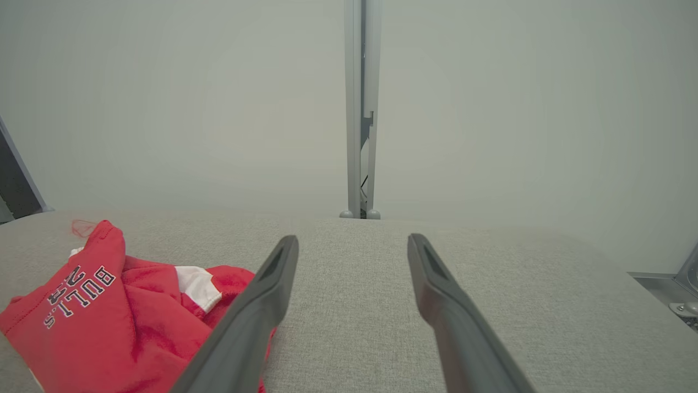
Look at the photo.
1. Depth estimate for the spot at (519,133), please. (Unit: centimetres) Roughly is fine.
The spot at (519,133) sits about 64 centimetres away.
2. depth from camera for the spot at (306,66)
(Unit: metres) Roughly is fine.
I'd estimate 0.63 metres.
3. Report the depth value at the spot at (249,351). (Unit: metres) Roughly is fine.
Depth: 0.06 metres.
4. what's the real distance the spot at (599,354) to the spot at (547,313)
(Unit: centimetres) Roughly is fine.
Approximately 5 centimetres.
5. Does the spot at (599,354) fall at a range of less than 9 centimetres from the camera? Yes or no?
no
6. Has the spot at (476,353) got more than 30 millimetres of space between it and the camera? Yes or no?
yes
